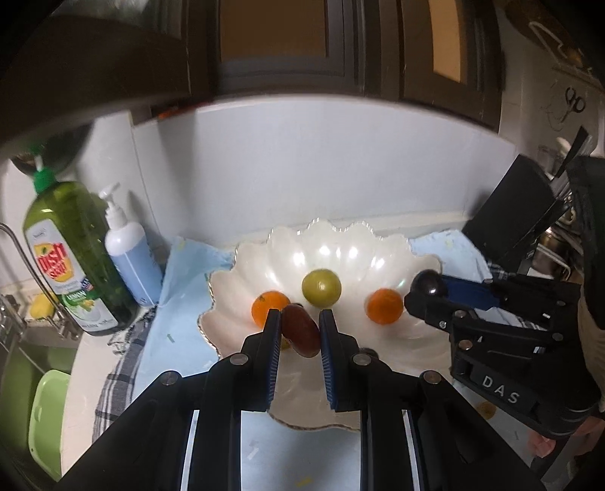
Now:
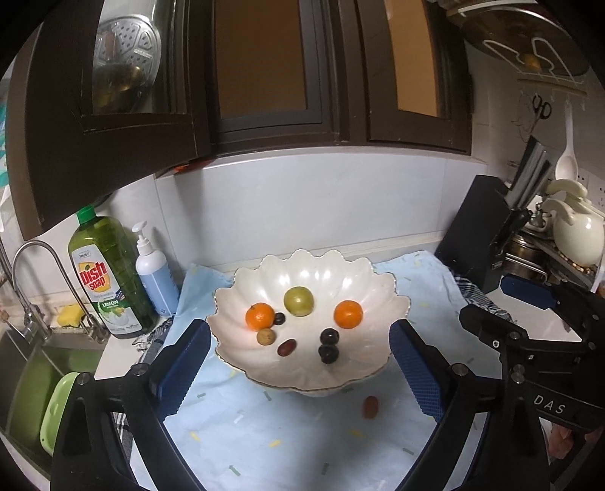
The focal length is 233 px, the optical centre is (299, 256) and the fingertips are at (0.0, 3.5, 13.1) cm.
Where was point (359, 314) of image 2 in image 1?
[398, 306]
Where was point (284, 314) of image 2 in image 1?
[303, 306]
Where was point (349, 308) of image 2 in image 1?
[387, 298]
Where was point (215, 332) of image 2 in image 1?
[211, 336]
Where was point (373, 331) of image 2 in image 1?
[415, 329]
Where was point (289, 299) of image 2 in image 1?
[310, 286]
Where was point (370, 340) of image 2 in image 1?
[413, 340]
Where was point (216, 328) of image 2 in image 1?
[213, 330]
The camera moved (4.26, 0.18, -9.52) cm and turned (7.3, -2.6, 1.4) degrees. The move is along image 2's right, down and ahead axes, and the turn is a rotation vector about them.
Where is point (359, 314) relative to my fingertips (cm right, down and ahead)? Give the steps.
Match in image 1: (398, 306)
Lens distortion: too large to triangulate
Estimated depth: about 33.4 cm
Right of the camera: about 8.9 cm
Down from the camera: about 8.7 cm
Offset = (right, down, depth) - fingertips = (8.9, 8.7, 33.4) - (0.0, 3.5, 13.1) = (8.9, 5.2, 20.3) cm
Between the fingers? no
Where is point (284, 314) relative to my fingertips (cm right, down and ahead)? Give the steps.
Match in image 1: (303, 306)
Lens distortion: small
Corrected for the turn = (303, 306) rotated by (-7.3, 2.6, -1.4) degrees = (316, 338)
Parallax in x = 316 - 284 = 32 px
Pixels from centre = 316 - 299 = 17 px
Depth = (focal length * move right - pixels from centre * move ahead) / parallax = (233 * 4.26 - 17 * (-9.52)) / 32 = (992.58 - (-161.84)) / 32 = 1154.42 / 32 = 36.1 cm
Right of the camera: about -2.3 cm
Down from the camera: about 9.3 cm
Offset = (right, down, depth) - fingertips = (-2.3, 9.3, 36.1) - (0.0, 3.5, 13.1) = (-2.3, 5.8, 23.0) cm
Between the fingers? no
